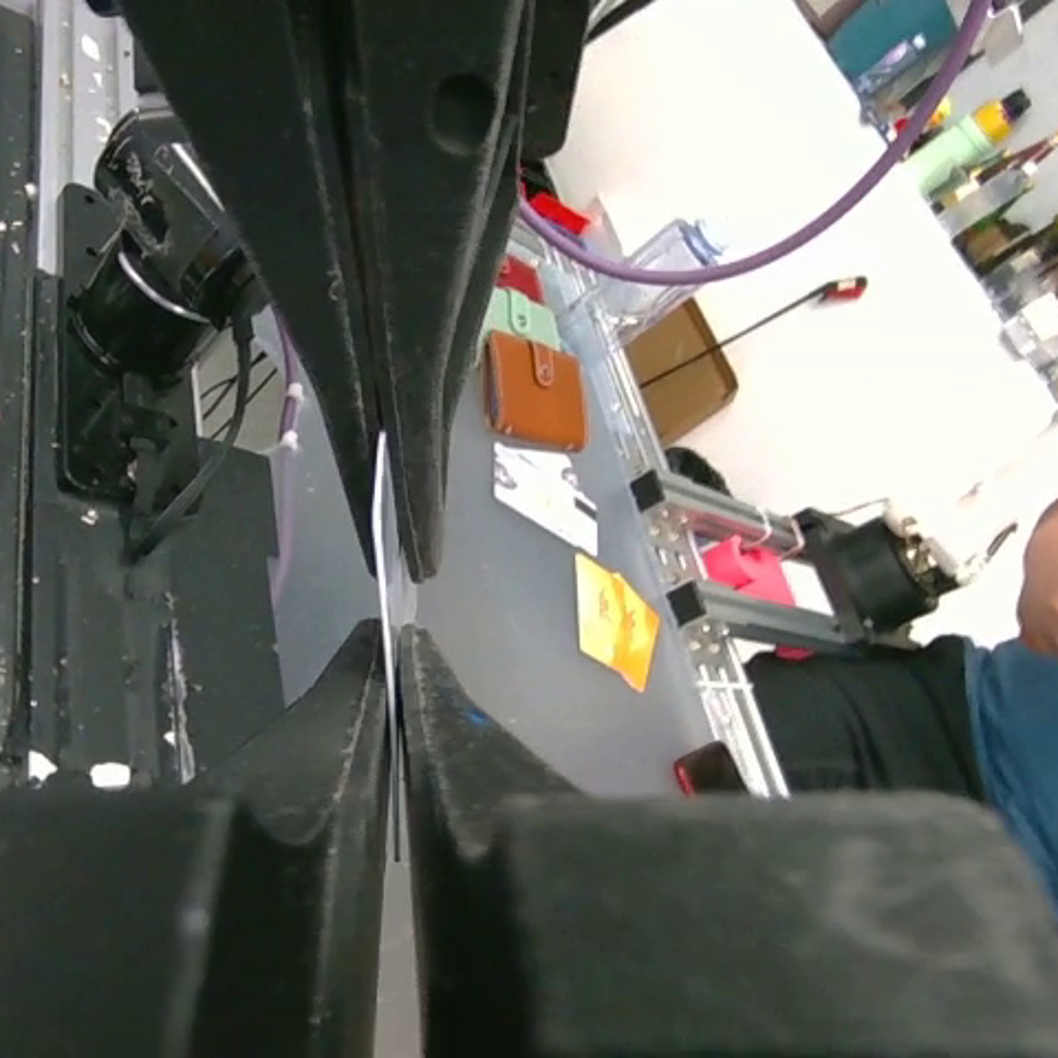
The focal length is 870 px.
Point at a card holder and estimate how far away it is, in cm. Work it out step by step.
Location: (536, 406)
Edges: (536, 342), (536, 444)
Apparent span = 444 - 342 = 102 px
True span ≈ 8.3 cm
Distance = focal length × true span / apparent span = 870 × 8.3 / 102 = 70.8 cm
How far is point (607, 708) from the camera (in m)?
0.581
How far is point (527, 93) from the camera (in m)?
0.144
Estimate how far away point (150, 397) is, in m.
0.441
